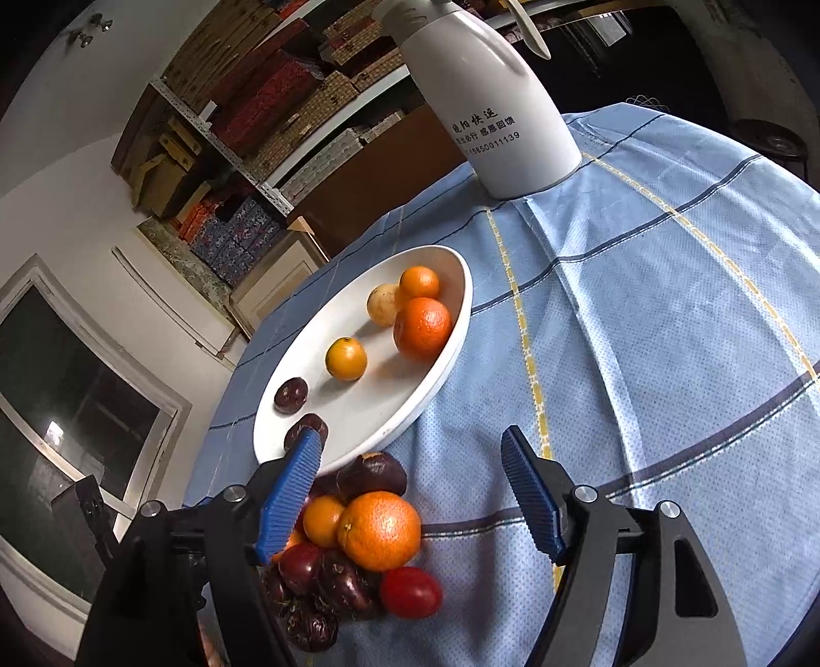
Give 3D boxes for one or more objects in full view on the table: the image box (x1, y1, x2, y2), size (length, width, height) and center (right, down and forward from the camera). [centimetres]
- red cherry tomato: [380, 567, 443, 619]; [2.6, 2.5, 2.5]; [0.4, 12.5, 11.4] cm

